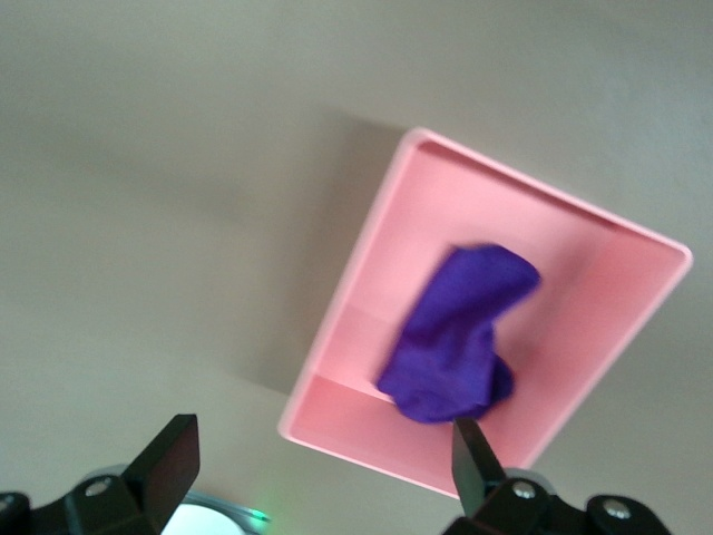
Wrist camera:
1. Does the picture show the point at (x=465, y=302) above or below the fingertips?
above
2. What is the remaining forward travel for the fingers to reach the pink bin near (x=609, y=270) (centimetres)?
24.8cm
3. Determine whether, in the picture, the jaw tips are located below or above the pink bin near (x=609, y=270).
below
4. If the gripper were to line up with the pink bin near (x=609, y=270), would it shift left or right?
right
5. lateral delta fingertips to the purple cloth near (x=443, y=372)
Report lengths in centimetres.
10.5cm to the right
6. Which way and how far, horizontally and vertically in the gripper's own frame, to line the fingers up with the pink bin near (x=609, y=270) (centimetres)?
25.3cm to the right / 3.0cm up
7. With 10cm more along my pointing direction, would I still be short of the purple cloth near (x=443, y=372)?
yep
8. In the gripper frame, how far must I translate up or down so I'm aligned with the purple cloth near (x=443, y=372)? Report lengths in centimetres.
8.6cm down
